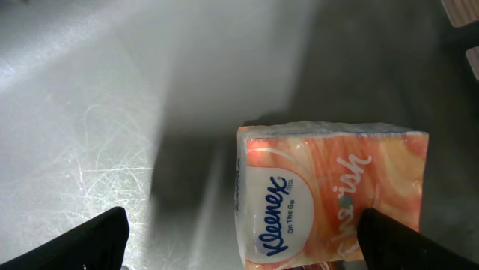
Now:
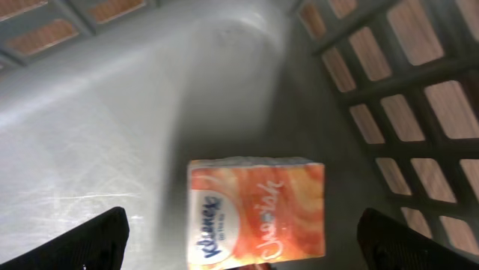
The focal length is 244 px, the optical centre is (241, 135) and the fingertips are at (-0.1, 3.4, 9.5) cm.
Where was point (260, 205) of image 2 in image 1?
[338, 186]
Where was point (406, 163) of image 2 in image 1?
out of view
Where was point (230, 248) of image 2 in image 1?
[300, 243]
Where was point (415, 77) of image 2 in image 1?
out of view
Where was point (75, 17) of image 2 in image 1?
out of view
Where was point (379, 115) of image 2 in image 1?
out of view
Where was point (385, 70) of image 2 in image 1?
out of view
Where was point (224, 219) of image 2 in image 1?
[294, 206]
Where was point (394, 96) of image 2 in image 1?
out of view
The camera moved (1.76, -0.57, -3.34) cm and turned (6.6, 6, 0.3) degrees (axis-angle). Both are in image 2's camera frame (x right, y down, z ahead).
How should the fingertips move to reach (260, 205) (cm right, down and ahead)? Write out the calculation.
In image 1: (338, 186)
Lens distortion: small
Corrected for the turn = (338, 186) rotated by (-6.6, -6, -0.3) degrees = (312, 213)
Parallax in x = 312 - 260 = 52 px
Pixels from centre = 312 - 241 = 71 px
Depth = (focal length * move right - pixels from centre * move ahead) / parallax = (244 * 1.76 - 71 * (-3.34)) / 52 = (429.44 - (-237.14)) / 52 = 666.58 / 52 = 12.8 cm
Right of the camera = (x - centre x) * depth / focal length = (260 - 241) * 12.8 / 244 = 1.0 cm
Down from the camera = (y - centre y) * depth / focal length = (205 - 135) * 12.8 / 244 = 3.7 cm
Offset = (right, down, depth) - fingertips = (1.0, 3.7, 12.8) - (-0.1, 3.4, 9.5) = (1.1, 0.3, 3.3) cm
Between the fingers? no
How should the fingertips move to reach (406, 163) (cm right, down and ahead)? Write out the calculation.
In image 1: out of view, so can't triangulate
Depth by eye ≈ 13.5 cm
Right of the camera = (x - centre x) * depth / focal length = (406 - 241) * 13.5 / 244 = 9.1 cm
Down from the camera = (y - centre y) * depth / focal length = (163 - 135) * 13.5 / 244 = 1.5 cm
Offset = (right, down, depth) - fingertips = (9.1, 1.5, 13.5) - (-0.1, 3.4, 9.5) = (9.2, -1.9, 4.0) cm
Between the fingers? no
